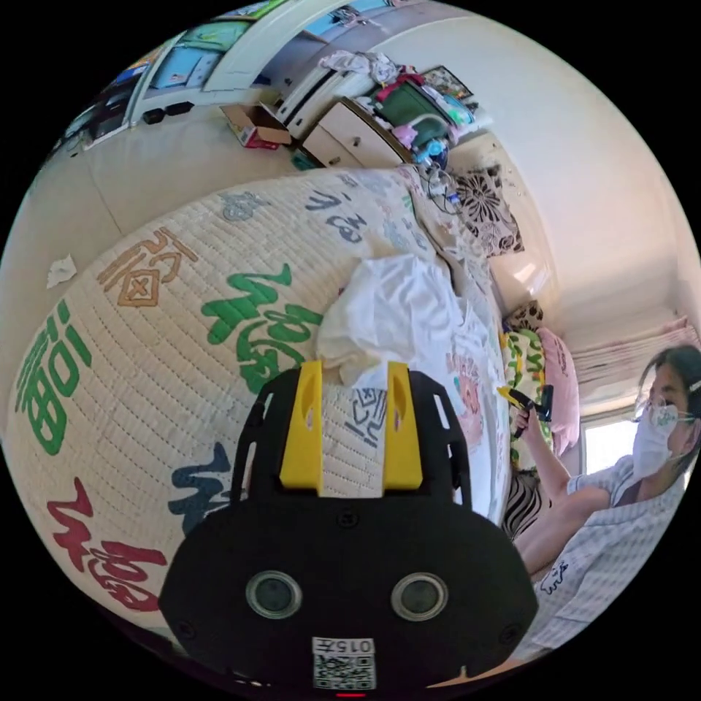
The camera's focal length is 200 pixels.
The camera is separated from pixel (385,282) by 10.8 inches.
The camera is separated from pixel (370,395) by 8.2 inches.
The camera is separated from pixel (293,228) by 7.9 inches.
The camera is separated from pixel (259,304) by 6.1 inches.
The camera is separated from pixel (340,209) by 10.4 inches.
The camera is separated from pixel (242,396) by 5.2 inches.
